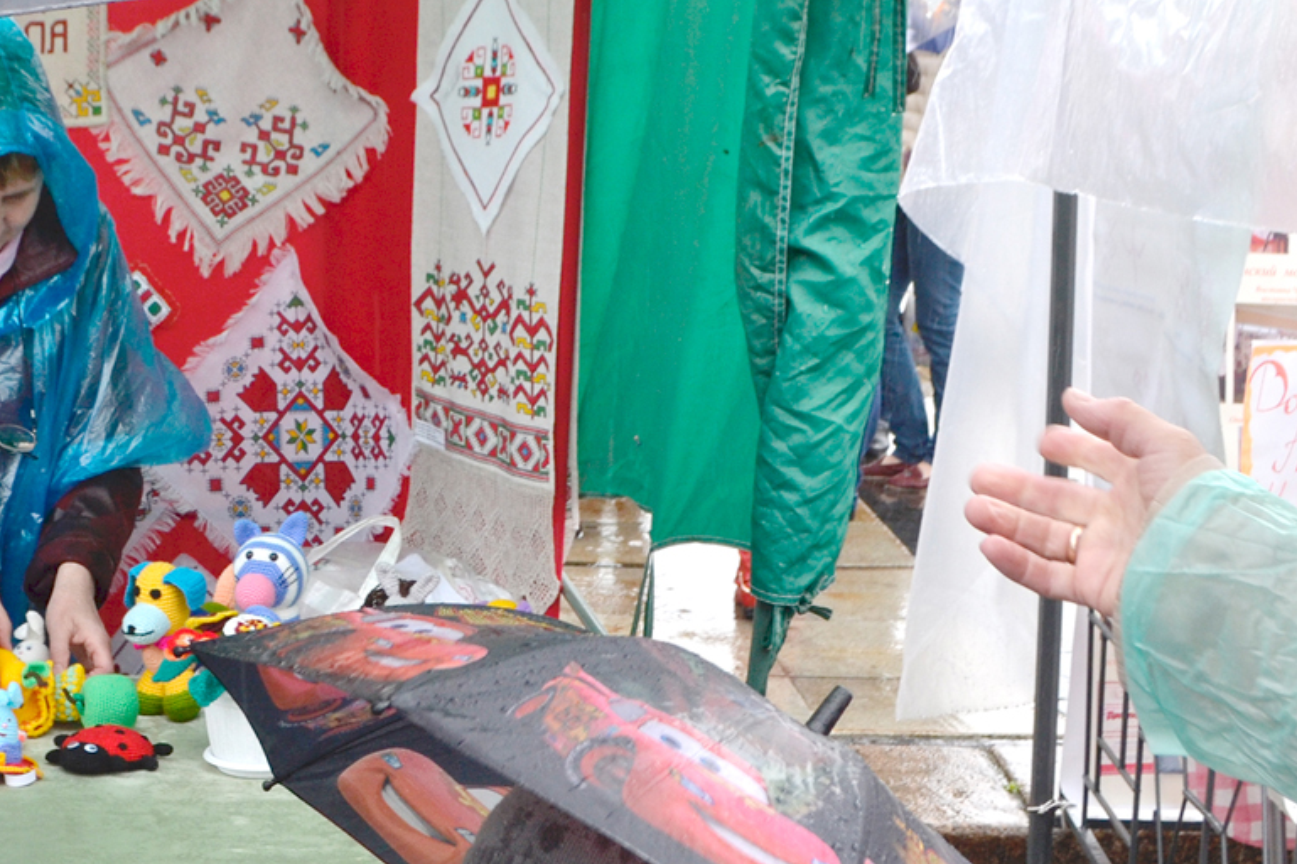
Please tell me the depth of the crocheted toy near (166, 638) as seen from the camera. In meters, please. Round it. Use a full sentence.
The camera is separated from the crocheted toy near (166, 638) by 3.1m.
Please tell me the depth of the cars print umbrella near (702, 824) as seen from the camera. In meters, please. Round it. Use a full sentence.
The camera is separated from the cars print umbrella near (702, 824) by 1.8m.
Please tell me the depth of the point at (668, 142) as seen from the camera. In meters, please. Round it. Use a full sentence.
The camera is separated from the point at (668, 142) by 3.6m.
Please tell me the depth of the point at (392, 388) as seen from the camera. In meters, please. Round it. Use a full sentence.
The camera is separated from the point at (392, 388) by 4.2m.
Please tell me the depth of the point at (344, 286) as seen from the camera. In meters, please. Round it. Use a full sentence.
The camera is separated from the point at (344, 286) by 4.2m.
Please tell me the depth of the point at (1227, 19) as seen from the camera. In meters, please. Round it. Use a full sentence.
The camera is separated from the point at (1227, 19) by 3.1m.
